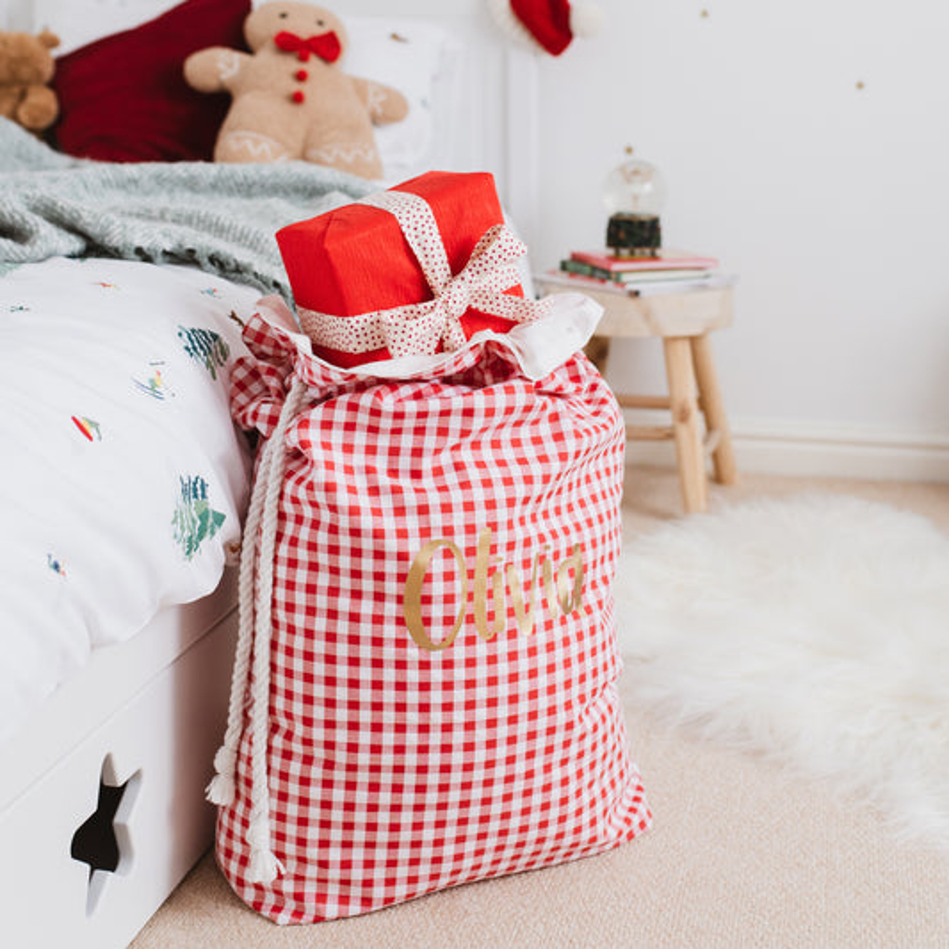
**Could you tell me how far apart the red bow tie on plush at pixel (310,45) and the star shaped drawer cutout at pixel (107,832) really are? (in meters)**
1.62 m

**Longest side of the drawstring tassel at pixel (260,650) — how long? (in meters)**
0.50 m

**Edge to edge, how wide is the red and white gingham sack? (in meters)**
0.37 m

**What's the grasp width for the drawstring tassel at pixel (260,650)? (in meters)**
0.03 m

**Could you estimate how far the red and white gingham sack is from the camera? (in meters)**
1.57 m

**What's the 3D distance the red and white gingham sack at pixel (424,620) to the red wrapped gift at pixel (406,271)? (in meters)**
0.35 m

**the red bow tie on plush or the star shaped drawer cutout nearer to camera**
the star shaped drawer cutout

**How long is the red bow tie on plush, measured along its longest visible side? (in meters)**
0.12 m

